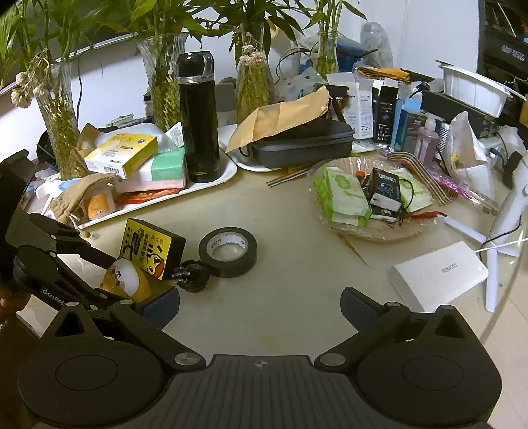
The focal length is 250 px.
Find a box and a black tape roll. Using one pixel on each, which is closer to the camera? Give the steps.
Box: pixel (383, 183), depth ≈ 35.4 cm
Black tape roll: pixel (239, 265), depth ≈ 28.4 cm
Comparison: 28.4 < 35.4
Answer: black tape roll
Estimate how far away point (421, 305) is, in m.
0.221
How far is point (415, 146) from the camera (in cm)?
48.7
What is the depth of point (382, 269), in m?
0.291
